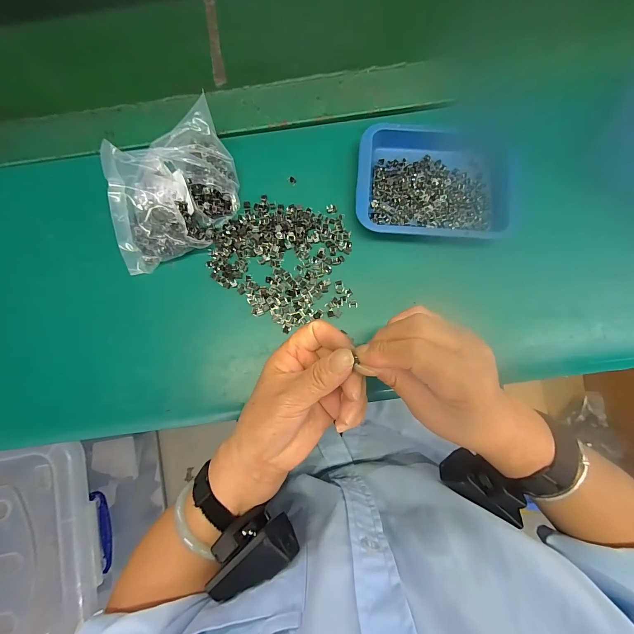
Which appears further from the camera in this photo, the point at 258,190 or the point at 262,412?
the point at 258,190

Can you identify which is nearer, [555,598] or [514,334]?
[555,598]

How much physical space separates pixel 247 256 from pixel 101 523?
0.729m

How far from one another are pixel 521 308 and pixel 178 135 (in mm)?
380

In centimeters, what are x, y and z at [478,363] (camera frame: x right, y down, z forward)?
(9.5, 2.7, 18.5)

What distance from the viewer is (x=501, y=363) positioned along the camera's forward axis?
312 mm

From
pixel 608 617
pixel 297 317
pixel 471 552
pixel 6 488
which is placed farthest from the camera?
pixel 6 488

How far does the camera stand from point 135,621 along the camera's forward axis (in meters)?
0.224

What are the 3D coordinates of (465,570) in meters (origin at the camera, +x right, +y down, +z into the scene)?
(0.096, 0.163, 0.203)

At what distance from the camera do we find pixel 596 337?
0.305m

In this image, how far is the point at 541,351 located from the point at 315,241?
249 millimetres

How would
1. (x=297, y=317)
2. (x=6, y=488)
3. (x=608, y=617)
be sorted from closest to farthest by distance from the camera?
1. (x=608, y=617)
2. (x=297, y=317)
3. (x=6, y=488)

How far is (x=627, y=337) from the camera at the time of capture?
0.991 feet

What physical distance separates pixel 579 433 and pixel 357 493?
3.315 ft

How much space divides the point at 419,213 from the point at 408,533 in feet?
0.940

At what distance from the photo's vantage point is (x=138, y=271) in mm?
323

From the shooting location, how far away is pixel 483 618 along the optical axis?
17.6 cm

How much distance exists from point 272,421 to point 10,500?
2.596ft

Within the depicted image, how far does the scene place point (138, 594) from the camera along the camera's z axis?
25.0 centimetres

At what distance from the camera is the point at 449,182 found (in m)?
0.327

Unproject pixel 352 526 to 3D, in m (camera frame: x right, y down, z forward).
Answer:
(0.026, 0.152, 0.228)

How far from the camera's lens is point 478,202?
1.067 ft

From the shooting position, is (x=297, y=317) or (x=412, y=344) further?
(x=297, y=317)
